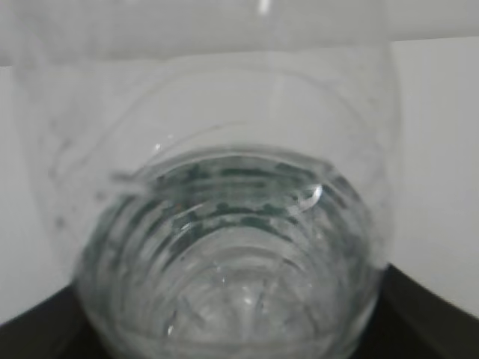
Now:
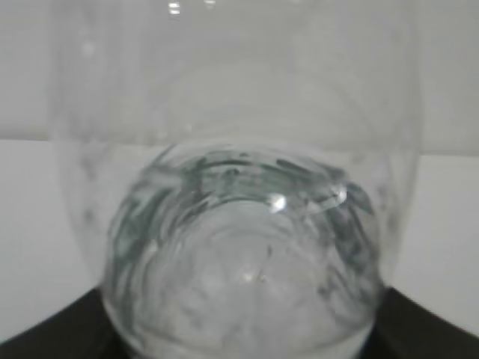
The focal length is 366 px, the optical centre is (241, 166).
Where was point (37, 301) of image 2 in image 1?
out of view
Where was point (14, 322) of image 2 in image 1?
out of view
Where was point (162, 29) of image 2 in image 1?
out of view
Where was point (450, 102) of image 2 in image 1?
out of view
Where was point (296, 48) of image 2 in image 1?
out of view
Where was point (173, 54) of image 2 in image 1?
out of view
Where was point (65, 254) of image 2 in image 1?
out of view
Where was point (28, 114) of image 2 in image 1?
out of view
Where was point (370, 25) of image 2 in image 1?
out of view
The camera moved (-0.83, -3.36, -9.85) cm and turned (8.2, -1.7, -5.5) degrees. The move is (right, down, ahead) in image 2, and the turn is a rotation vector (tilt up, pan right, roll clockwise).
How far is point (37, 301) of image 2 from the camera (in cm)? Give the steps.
In image 1: out of view, so can't triangulate
Depth by eye ≈ 27.1 cm
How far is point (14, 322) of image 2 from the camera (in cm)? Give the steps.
In image 1: out of view, so can't triangulate
Depth by eye ≈ 25.6 cm
